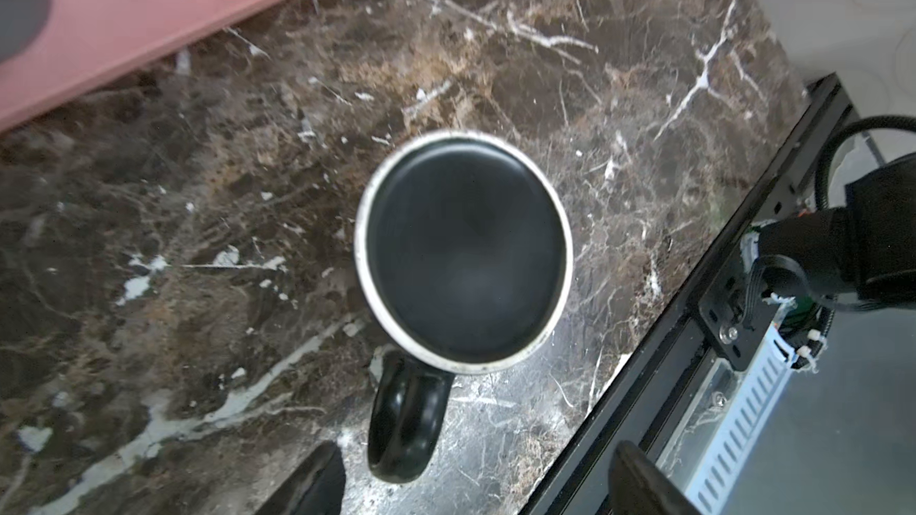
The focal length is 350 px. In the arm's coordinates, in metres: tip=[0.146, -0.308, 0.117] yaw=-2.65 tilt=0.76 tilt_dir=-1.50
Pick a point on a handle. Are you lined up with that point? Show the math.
Handle: pixel (407, 427)
Going straight down, the gripper lands at: (441, 440)
Error right in the picture ≈ -0.012 m
Error up in the picture ≈ 0.005 m
Picture right, in the arm's axes = (cos(yaw), sin(yaw)) = (cos(-2.65), sin(-2.65)) = (-0.882, -0.472)
Picture up, in the arm's axes = (-sin(yaw), cos(yaw)) = (0.472, -0.882)
Move = error right × picture right + error up × picture up = -0.012 × (-0.882, -0.472) + 0.005 × (0.472, -0.882) = (0.013, 0.001) m
Target = tip + move = (0.146, -0.308) + (0.013, 0.001) = (0.159, -0.307) m
Length of the move = √(0.013² + 0.001²) = 0.013 m
Lined up (within 0.02 m)? 0.013 < 0.02, so yes
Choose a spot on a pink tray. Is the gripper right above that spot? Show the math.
Pink tray: pixel (116, 35)
Going straight down, the gripper lands at: (441, 440)
Error right in the picture ≈ -0.144 m
Error up in the picture ≈ 0.169 m
Picture right, in the arm's axes = (cos(yaw), sin(yaw)) = (cos(-2.65), sin(-2.65)) = (-0.882, -0.472)
Picture up, in the arm's axes = (-sin(yaw), cos(yaw)) = (0.472, -0.882)
Move = error right × picture right + error up × picture up = -0.144 × (-0.882, -0.472) + 0.169 × (0.472, -0.882) = (0.207, -0.081) m
Target = tip + move = (0.146, -0.308) + (0.207, -0.081) = (0.353, -0.389) m
Length of the move = √(0.207² + (-0.081)²) = 0.222 m
Lined up (within 0.02 m)? 0.222 ≥ 0.02, so no
